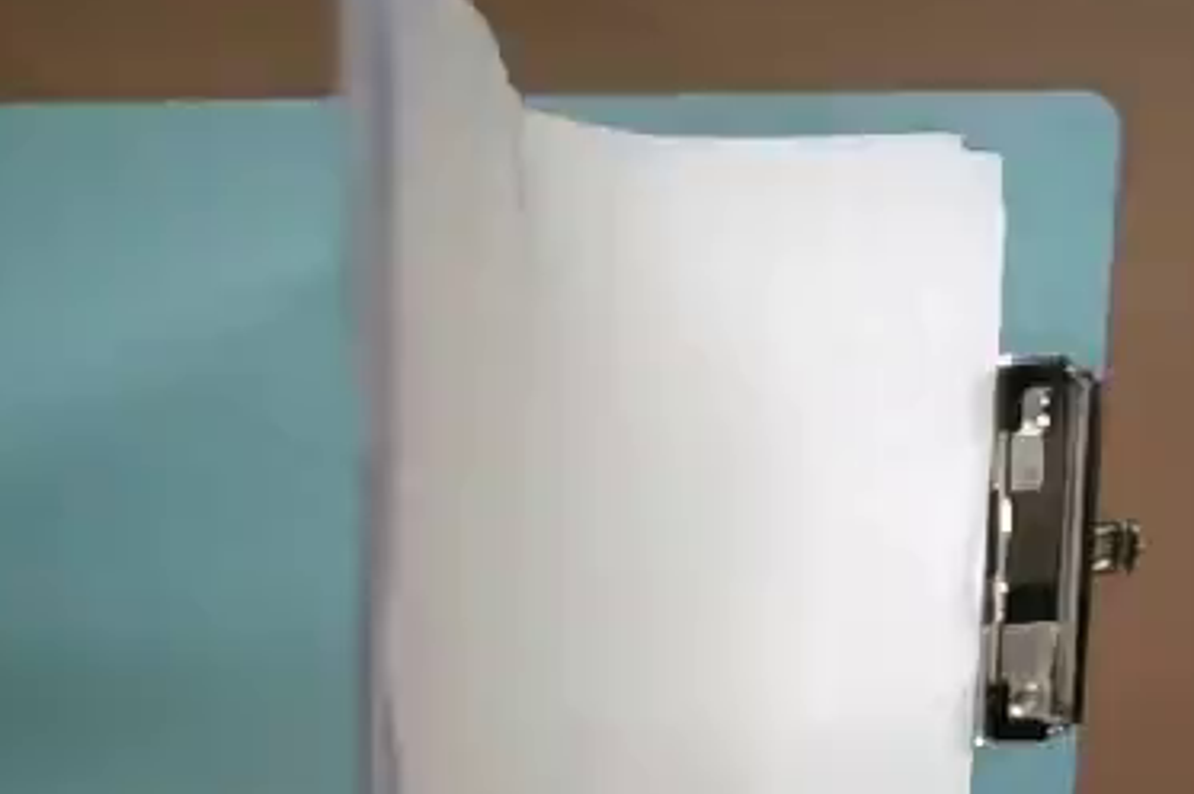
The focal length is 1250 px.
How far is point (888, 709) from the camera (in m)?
0.310
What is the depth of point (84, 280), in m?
0.277
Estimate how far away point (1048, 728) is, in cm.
31.1
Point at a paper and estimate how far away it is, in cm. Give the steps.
Position in the image: (686, 376)
Edges: (372, 512), (985, 470)
Span in the image = √((985 − 372)² + (512 − 470)²) = 614 px
Physical span ≈ 14.8 cm
Distance = focal length × physical span / span in the image = 1250 × 14.8 / 614 = 30.1 cm
